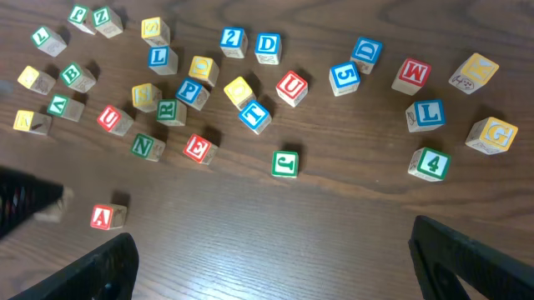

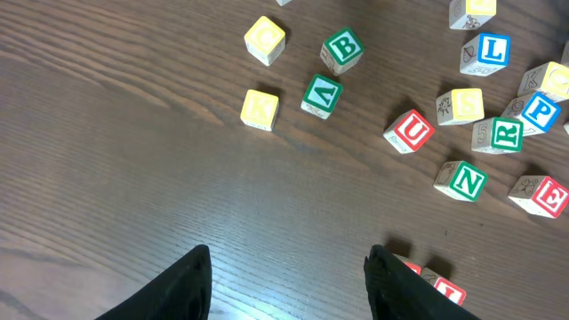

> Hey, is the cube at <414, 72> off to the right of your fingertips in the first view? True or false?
true
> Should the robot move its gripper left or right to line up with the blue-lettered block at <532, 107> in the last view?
right
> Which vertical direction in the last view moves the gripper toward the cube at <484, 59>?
up
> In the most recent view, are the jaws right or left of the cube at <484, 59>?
left
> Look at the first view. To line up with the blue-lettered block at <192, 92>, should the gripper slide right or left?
left
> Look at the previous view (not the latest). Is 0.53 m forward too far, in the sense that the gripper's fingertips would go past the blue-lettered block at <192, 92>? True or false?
true
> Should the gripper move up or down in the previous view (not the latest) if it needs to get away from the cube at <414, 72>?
down
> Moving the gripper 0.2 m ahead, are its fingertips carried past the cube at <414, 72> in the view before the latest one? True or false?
false
